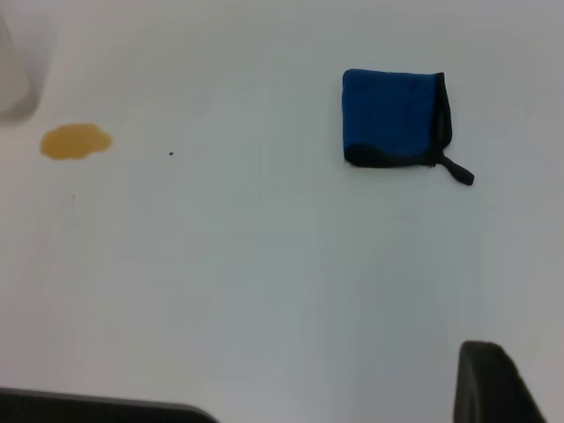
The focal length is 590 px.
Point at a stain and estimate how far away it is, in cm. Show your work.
Pixel: (72, 141)
Endpoints: (40, 143), (111, 139)
Apparent size = sqrt((111 - 40)^2 + (143 - 139)^2) = 71 px
Real size ≈ 6.9 cm
Depth = focal length * real size / apparent size = 590 * 6.9 / 71 = 57.3 cm
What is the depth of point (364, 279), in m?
0.519
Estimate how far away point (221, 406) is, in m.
0.461
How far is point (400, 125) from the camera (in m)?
0.593
